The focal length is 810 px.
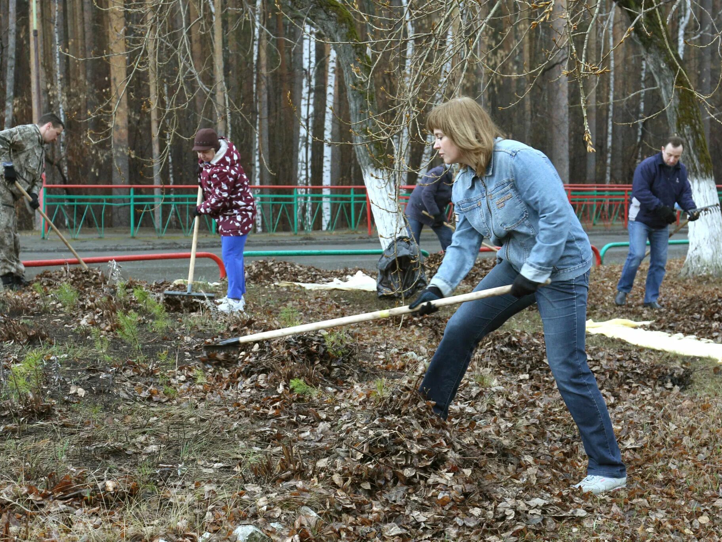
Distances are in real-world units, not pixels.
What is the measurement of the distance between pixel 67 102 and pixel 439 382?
20622mm

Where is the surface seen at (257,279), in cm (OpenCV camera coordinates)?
(-133, 11, 1039)

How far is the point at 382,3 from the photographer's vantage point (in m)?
5.86

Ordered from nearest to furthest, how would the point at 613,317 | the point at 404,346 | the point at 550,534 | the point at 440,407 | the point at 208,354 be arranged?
the point at 550,534 < the point at 440,407 < the point at 208,354 < the point at 404,346 < the point at 613,317

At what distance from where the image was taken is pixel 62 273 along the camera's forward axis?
28.4 feet

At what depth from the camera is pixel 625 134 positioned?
104 ft

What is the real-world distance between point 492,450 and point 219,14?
14.5 m

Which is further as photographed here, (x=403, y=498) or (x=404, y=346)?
(x=404, y=346)

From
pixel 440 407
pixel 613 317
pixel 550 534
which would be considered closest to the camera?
pixel 550 534

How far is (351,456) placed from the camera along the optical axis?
3967 millimetres

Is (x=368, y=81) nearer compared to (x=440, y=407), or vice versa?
(x=440, y=407)

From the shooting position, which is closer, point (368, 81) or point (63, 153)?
point (368, 81)

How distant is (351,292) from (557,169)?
15476 millimetres

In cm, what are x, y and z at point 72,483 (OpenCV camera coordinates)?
(-128, 94, 356)

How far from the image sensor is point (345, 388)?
5175 millimetres

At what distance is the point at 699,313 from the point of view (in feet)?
28.8

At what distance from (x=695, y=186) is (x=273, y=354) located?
8.01m

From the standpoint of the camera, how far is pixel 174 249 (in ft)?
54.9

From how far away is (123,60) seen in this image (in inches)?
799

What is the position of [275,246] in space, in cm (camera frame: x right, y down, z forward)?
(-191, -55, 1799)

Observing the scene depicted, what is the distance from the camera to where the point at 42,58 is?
23766mm

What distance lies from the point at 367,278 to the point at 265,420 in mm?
5866

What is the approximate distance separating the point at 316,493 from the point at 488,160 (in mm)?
1731
